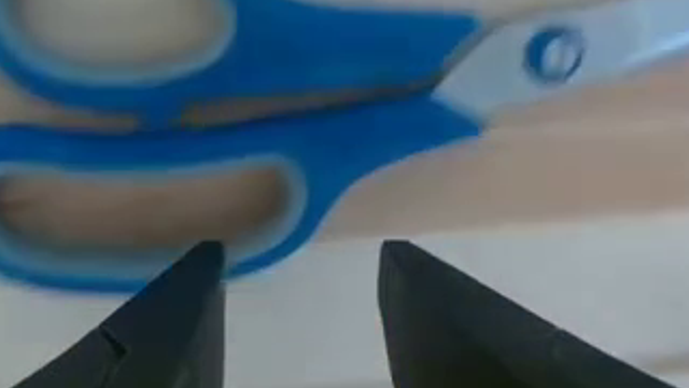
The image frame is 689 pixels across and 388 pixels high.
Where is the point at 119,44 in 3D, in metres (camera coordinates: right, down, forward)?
(-0.042, -0.028, 0.124)

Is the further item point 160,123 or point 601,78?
point 601,78

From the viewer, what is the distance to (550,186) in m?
0.159

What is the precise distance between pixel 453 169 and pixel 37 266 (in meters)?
0.087

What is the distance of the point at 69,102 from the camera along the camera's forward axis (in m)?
0.121

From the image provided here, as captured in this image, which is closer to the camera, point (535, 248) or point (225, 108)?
point (225, 108)

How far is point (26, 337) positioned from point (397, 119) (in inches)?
3.48

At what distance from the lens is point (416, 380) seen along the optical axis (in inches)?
3.74

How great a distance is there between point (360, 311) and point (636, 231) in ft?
0.213

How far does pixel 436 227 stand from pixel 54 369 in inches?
4.05

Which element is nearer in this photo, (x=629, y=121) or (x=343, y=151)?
(x=343, y=151)

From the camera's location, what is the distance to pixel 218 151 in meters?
0.128

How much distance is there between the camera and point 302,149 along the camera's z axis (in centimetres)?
13.3

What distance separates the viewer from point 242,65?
0.126 metres

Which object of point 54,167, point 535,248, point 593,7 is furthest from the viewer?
point 535,248

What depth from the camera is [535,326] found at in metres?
0.081

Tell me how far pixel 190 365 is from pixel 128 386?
0.41 inches

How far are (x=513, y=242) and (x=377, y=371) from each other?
0.138 feet

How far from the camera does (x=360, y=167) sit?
0.138 metres

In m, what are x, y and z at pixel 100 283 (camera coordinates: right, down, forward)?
(-0.048, 0.018, 0.135)

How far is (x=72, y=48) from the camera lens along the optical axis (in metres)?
0.122

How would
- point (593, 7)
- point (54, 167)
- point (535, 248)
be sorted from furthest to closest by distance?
point (535, 248) > point (593, 7) > point (54, 167)

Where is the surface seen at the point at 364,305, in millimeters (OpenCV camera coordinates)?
(4, 24, 158)
